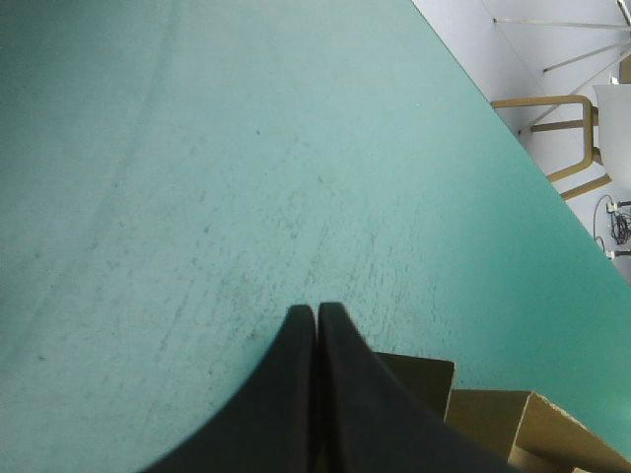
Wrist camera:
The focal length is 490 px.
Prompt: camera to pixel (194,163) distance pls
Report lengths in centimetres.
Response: 31.8 cm

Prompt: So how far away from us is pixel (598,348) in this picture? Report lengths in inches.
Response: 29.7 in

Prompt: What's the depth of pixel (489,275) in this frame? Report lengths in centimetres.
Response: 55.8 cm

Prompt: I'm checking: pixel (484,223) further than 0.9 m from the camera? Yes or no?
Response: no

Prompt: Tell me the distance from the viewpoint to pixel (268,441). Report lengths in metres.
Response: 0.065 m

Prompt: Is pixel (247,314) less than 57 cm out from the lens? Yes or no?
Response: yes

